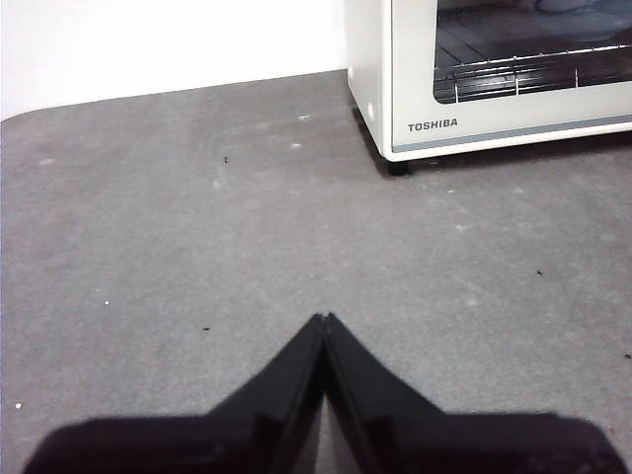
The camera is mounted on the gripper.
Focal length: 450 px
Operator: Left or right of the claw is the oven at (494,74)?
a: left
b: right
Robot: b
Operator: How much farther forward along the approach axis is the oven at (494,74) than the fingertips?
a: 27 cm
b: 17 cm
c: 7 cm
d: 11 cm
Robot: a
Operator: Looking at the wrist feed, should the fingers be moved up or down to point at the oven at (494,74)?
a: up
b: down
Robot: a
